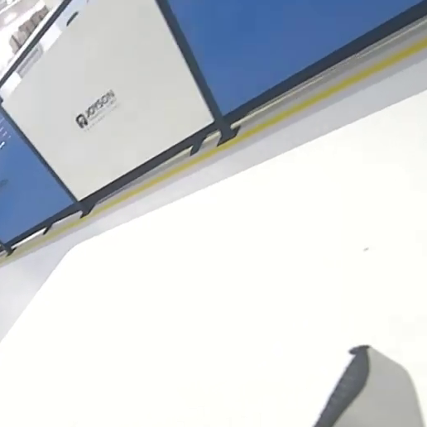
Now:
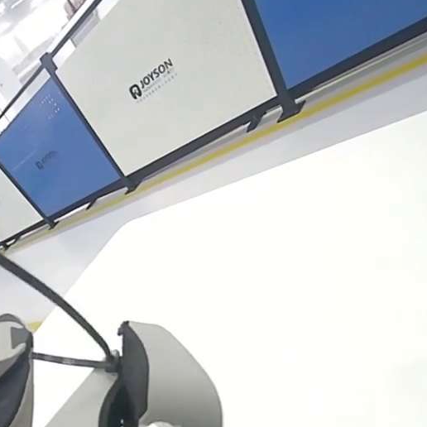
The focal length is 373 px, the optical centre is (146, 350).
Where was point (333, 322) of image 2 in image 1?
[262, 319]
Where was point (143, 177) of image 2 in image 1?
[96, 201]
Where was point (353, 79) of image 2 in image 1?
[284, 105]
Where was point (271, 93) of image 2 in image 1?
[209, 119]
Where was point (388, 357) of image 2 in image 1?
[308, 346]
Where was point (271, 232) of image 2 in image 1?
[207, 241]
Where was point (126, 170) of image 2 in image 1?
[78, 195]
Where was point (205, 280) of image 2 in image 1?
[149, 291]
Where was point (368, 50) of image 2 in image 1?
[294, 78]
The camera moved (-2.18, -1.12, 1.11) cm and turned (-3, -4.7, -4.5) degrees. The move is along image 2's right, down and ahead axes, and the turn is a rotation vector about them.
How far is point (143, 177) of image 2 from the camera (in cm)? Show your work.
Same point in image 1: (96, 201)
Lens distortion: small
Corrected for the turn = (96, 201) rotated by (3, 4.7, 4.5) degrees = (139, 177)
Parallax in x = 139 - 143 = -4 px, too small to triangulate
Depth ~ 283.4 cm
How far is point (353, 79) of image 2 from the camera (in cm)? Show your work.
Same point in image 1: (284, 105)
Lens distortion: small
Corrected for the turn = (284, 105) rotated by (3, 4.7, 4.5) degrees = (347, 80)
Parallax in x = 347 - 353 = -6 px, too small to triangulate
Depth ~ 186.7 cm
